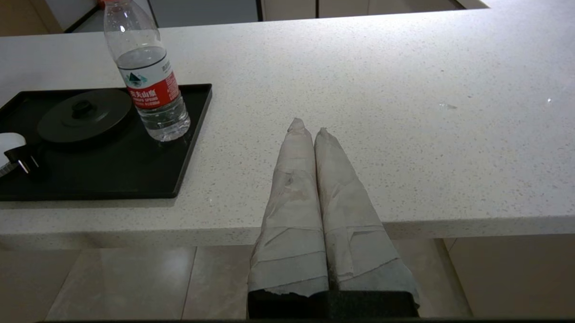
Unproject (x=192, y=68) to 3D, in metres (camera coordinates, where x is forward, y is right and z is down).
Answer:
(0.606, -0.189, -0.185)

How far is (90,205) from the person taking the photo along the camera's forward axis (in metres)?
0.37

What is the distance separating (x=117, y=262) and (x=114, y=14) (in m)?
1.15

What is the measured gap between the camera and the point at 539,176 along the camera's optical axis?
0.37m

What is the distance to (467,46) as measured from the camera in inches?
23.56

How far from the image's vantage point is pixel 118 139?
1.500ft

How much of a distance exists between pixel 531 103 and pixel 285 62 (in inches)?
16.44

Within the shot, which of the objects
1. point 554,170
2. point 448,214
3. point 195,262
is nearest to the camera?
point 448,214

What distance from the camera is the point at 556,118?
1.429 feet

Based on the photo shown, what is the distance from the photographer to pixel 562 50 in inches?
22.37

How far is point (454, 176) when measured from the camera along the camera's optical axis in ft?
1.22

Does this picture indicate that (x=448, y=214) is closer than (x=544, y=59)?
Yes

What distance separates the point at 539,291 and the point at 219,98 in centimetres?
85.4

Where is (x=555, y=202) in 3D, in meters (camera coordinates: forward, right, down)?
(0.339, 0.301, 0.046)

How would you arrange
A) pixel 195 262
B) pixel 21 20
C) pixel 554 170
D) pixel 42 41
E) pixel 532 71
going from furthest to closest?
pixel 21 20, pixel 195 262, pixel 42 41, pixel 532 71, pixel 554 170

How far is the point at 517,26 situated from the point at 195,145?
717 millimetres

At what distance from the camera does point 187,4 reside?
1749 mm

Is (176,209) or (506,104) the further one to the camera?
(506,104)

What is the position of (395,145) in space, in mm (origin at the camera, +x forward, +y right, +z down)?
(416, 147, -21)

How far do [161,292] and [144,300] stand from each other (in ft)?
0.21

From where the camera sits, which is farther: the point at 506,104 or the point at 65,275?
the point at 65,275

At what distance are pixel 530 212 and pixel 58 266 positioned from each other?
146.4cm

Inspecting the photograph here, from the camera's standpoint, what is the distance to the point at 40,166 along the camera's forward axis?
0.42m
